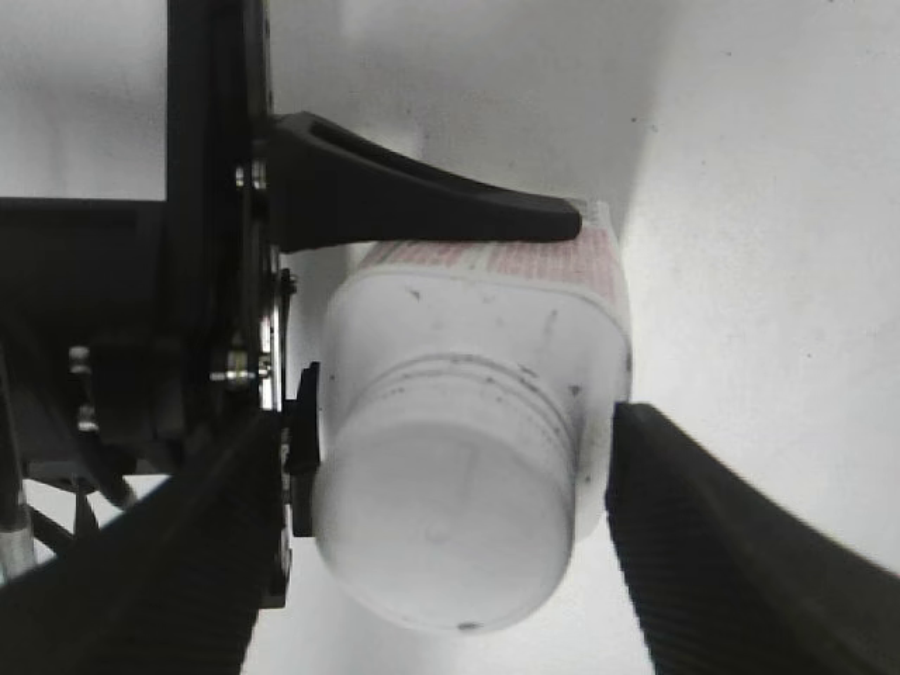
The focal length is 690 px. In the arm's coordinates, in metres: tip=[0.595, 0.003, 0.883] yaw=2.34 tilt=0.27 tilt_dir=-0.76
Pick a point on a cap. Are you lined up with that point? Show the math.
Cap: pixel (452, 528)
Spot straight below the gripper: (446, 457)
Error right in the picture ≈ 0.007 m
Error up in the picture ≈ 0.006 m, after correcting for the viewing angle (in raw pixels, the point is below the landing spot)
Picture right, in the arm's axes = (cos(yaw), sin(yaw)) = (cos(2.34), sin(2.34)) = (-0.696, 0.718)
Picture up, in the arm's axes = (-sin(yaw), cos(yaw)) = (-0.718, -0.696)
Move = error right × picture right + error up × picture up = 0.007 × (-0.696, 0.718) + 0.006 × (-0.718, -0.696) = (-0.009, 0.001) m
Target = tip + move = (0.595, 0.003) + (-0.009, 0.001) = (0.586, 0.004) m
Length of the move = √((-0.009)² + 0.001²) = 0.009 m
Lined up (within 0.02 m)? 0.009 < 0.02, so yes
